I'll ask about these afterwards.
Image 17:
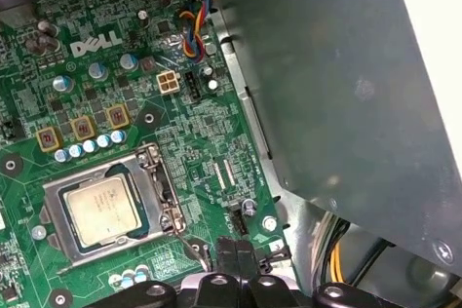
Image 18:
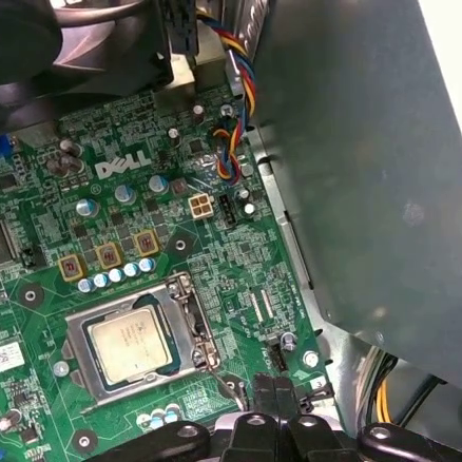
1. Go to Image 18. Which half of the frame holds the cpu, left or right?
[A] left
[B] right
A
